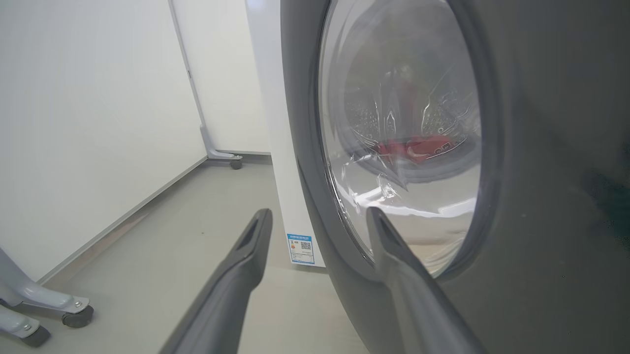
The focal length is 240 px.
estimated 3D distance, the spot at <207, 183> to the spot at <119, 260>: 44.6 cm.
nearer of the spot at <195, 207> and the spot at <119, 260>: The spot at <119, 260>.
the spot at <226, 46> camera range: 94.7 cm.
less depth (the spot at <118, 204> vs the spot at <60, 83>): The spot at <60, 83>.
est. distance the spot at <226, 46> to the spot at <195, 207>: 65.1 cm.
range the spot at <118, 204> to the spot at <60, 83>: 42.6 cm.
